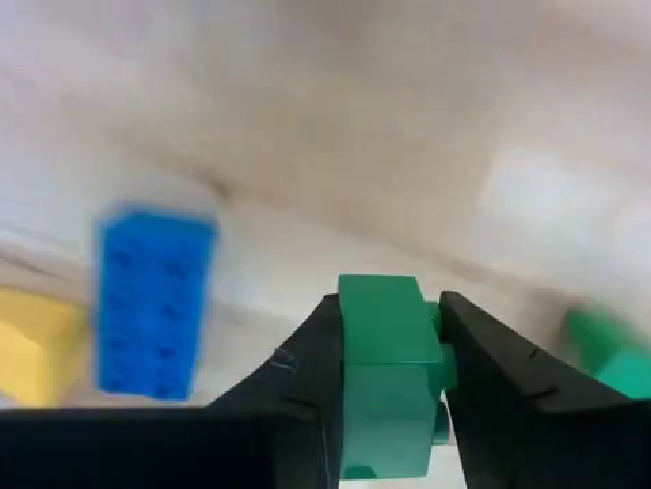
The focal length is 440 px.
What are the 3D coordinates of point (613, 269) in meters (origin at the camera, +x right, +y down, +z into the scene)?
(0.114, 0.010, 0.166)

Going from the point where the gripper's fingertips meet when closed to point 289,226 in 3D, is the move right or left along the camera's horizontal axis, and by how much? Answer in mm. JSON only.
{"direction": "left", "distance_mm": 31}

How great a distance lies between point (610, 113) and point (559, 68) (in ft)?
0.08

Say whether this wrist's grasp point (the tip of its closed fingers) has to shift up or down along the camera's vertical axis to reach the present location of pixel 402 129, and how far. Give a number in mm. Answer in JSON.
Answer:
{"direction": "up", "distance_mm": 56}

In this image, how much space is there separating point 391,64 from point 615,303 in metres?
0.13

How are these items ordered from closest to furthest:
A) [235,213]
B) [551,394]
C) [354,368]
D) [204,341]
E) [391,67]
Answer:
[551,394] → [354,368] → [391,67] → [235,213] → [204,341]

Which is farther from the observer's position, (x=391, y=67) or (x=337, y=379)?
(x=391, y=67)

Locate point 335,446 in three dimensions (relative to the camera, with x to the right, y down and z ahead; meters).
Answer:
(0.002, 0.034, 0.076)

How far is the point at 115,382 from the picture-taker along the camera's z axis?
15.9 cm

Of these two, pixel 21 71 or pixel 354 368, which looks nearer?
pixel 354 368

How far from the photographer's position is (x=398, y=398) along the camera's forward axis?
0.08 meters

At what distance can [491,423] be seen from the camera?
7.0 centimetres

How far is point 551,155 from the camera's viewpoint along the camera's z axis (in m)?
0.15

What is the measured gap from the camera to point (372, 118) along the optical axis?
14.6 cm

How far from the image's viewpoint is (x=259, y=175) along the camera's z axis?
15.4 cm

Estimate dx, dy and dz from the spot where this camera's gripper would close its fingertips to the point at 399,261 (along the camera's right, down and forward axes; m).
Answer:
(0.010, -0.011, 0.058)

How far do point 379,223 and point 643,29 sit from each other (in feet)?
0.35

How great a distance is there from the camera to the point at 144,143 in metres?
0.15

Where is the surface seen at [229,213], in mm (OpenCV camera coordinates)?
(-34, -11, 160)

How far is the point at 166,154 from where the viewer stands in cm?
15.2

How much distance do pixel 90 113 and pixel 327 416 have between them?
0.13 m

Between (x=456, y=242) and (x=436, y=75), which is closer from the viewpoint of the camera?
(x=436, y=75)

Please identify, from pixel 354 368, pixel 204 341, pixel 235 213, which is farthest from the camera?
pixel 204 341

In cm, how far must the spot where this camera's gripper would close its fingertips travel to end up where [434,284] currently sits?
6.6

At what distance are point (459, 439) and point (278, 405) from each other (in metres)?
0.05

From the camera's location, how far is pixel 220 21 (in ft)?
0.44

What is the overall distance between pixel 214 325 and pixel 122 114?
83mm
